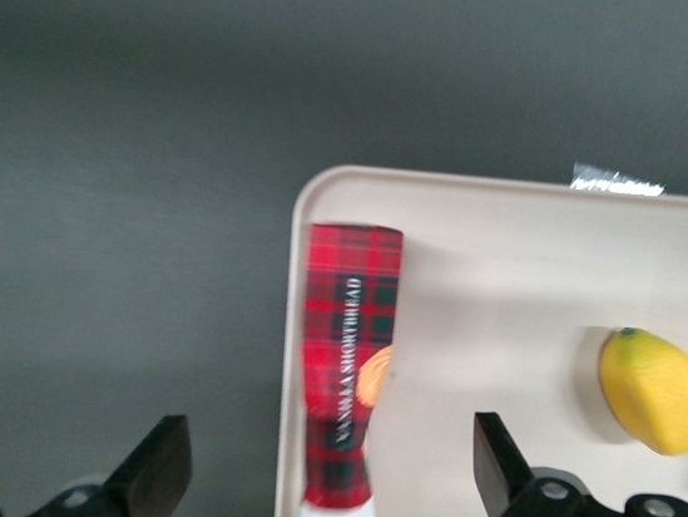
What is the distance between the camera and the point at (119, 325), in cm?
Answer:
around 30.2 centimeters
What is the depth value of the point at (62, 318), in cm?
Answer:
around 30.0 centimeters
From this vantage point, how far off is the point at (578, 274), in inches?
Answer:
around 12.8 inches
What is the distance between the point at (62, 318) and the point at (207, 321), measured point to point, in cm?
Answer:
around 8.6 centimeters
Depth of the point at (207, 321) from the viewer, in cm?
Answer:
around 30.7 centimeters
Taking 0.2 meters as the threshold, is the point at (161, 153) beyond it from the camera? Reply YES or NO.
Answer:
YES
